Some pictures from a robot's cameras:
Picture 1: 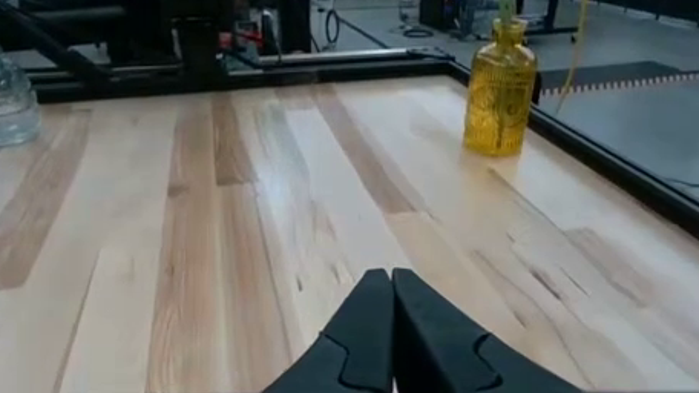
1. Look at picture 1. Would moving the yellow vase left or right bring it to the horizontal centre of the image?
Left.
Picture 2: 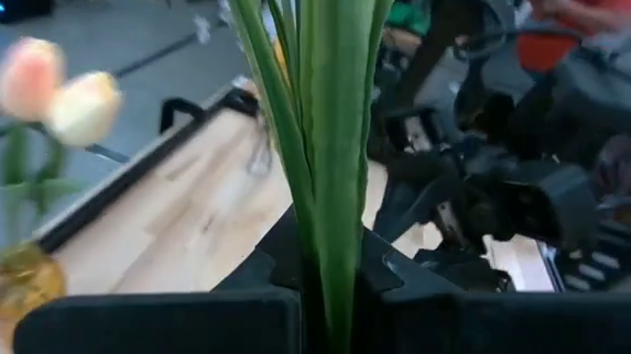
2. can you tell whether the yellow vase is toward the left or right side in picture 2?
Left.
